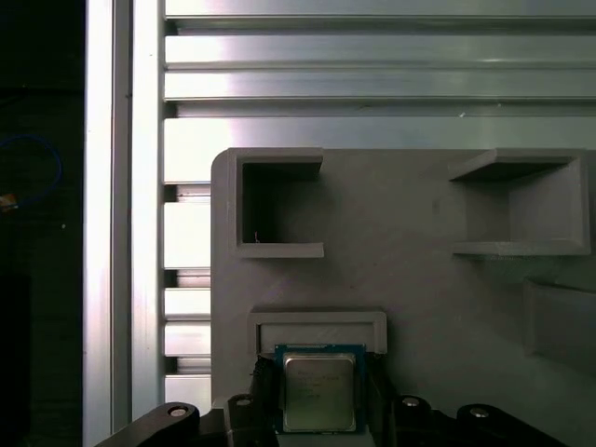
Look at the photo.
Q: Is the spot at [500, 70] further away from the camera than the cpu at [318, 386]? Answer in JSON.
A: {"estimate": true}
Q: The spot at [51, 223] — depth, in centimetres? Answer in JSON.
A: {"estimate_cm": 100.8}
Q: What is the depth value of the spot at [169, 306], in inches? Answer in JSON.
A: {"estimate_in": 6.7}
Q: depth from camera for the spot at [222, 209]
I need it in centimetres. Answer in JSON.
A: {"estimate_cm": 16.6}
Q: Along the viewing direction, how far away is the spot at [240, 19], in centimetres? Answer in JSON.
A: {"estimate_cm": 17.6}
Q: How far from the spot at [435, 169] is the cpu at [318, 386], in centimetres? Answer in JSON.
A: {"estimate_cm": 10.7}
